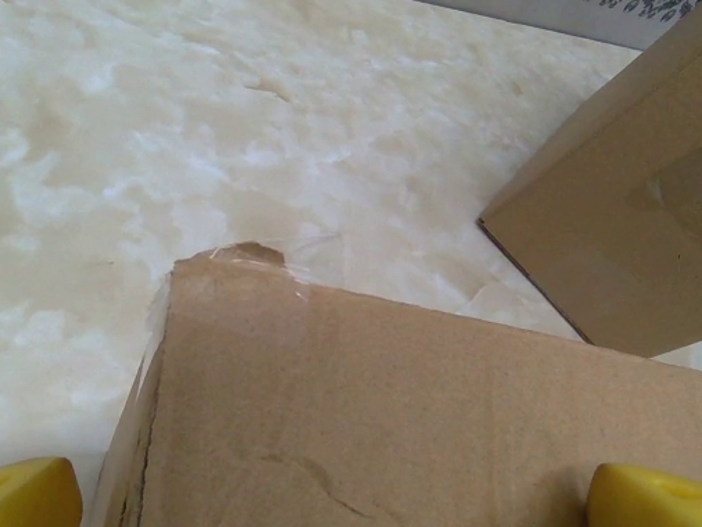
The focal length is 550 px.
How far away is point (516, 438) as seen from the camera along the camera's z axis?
90 millimetres

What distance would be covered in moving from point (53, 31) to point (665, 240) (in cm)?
34.0

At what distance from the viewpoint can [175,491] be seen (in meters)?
0.068

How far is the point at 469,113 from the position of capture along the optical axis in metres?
0.415

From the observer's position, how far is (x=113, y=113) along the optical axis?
27.9 cm

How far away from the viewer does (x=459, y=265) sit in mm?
337

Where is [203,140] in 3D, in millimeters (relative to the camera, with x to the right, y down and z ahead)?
(-80, -66, 295)

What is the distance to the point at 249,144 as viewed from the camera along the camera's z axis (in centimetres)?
30.8

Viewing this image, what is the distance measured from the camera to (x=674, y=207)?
0.277 m

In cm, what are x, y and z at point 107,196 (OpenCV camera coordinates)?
(-11.6, -3.2, 25.5)

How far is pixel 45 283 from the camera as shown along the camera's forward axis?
224 mm

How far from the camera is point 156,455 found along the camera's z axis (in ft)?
0.227

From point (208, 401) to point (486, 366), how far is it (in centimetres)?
4.8

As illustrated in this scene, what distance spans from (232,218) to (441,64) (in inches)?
9.29

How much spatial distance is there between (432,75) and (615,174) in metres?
0.176

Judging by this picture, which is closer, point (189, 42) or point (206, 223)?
point (206, 223)

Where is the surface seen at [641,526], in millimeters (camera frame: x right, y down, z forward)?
(43, 38, 79)

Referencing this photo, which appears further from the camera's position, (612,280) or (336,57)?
(336,57)

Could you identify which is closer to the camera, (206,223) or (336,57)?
(206,223)

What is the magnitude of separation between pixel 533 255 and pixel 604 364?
245mm

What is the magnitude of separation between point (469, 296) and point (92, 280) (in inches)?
8.15

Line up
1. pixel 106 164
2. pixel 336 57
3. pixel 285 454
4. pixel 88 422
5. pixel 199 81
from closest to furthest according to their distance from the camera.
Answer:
1. pixel 285 454
2. pixel 88 422
3. pixel 106 164
4. pixel 199 81
5. pixel 336 57

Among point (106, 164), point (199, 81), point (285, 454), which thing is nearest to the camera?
point (285, 454)
